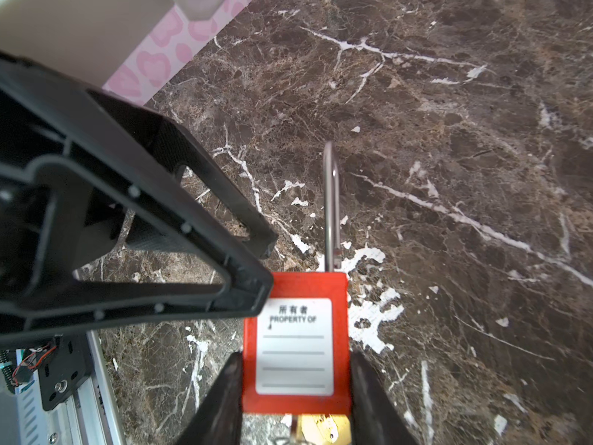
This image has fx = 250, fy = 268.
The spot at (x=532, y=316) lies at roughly 200 millimeters from the camera.
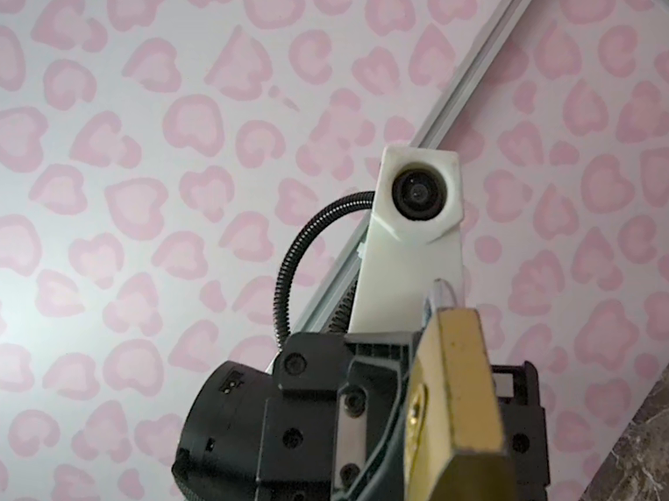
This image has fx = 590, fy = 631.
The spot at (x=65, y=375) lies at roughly 801 millimeters from the camera.
